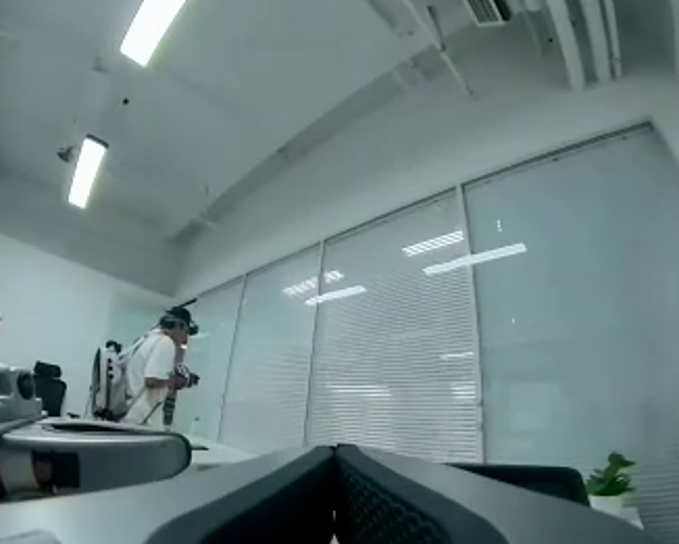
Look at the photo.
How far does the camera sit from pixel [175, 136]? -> around 306.9 cm
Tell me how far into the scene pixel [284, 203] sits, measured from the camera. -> around 334.7 cm
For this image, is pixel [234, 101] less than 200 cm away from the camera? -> no
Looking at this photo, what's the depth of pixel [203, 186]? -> around 379.0 cm
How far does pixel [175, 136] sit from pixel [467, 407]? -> around 360.5 cm
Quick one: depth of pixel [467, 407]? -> around 137.0 cm
